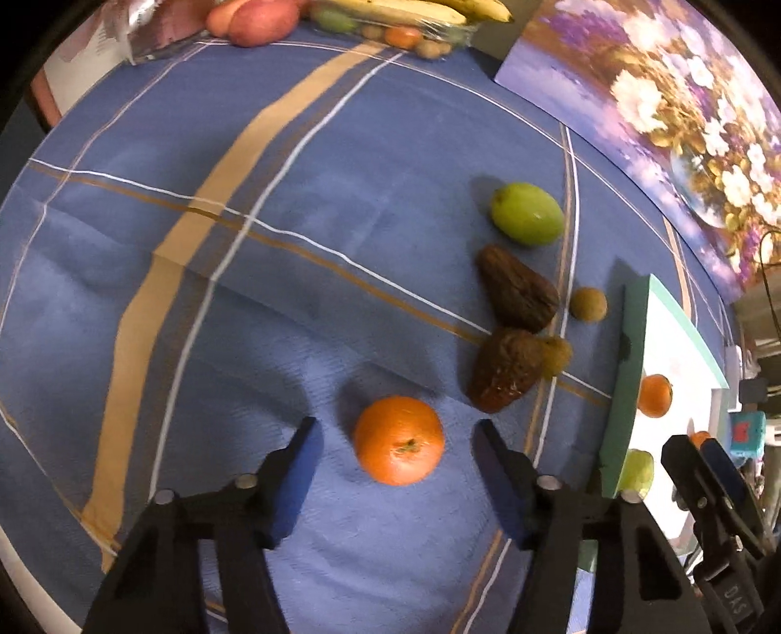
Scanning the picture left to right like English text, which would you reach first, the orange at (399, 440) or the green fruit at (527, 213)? the orange
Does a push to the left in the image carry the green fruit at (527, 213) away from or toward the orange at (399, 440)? toward
